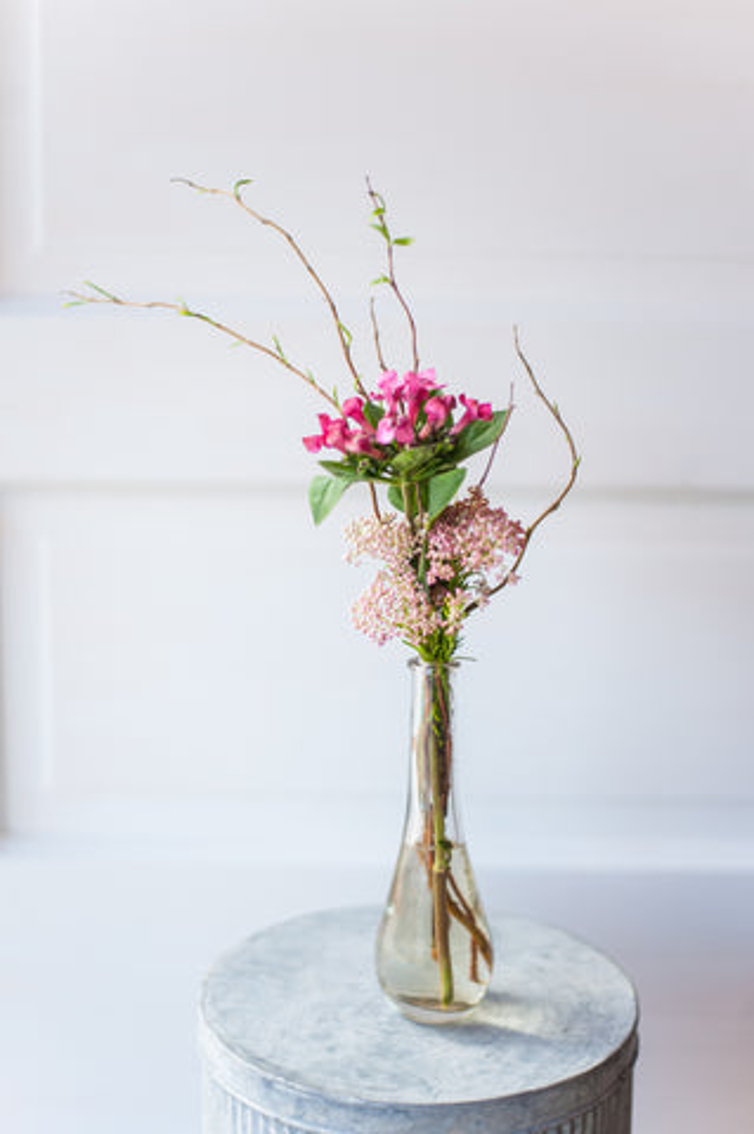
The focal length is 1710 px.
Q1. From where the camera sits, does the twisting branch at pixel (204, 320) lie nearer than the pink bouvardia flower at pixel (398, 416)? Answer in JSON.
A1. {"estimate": false}

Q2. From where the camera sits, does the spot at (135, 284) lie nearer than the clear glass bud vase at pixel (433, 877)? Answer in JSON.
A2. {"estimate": false}

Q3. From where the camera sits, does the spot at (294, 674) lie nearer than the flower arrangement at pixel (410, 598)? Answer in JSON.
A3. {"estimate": false}

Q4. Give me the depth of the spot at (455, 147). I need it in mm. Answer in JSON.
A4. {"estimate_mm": 1099}

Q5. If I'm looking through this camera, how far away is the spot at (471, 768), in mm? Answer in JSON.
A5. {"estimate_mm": 1141}

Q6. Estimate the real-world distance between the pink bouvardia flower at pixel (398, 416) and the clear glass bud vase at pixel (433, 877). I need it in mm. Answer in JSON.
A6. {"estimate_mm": 258}

